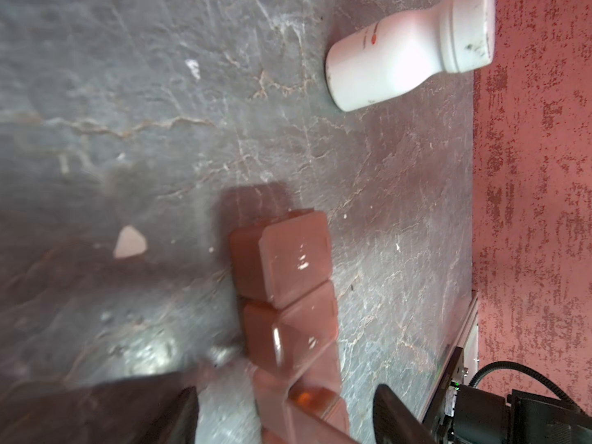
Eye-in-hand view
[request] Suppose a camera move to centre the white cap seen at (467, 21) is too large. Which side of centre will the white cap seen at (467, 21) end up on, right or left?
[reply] Left.
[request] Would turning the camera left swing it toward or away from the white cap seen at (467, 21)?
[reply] Away from.
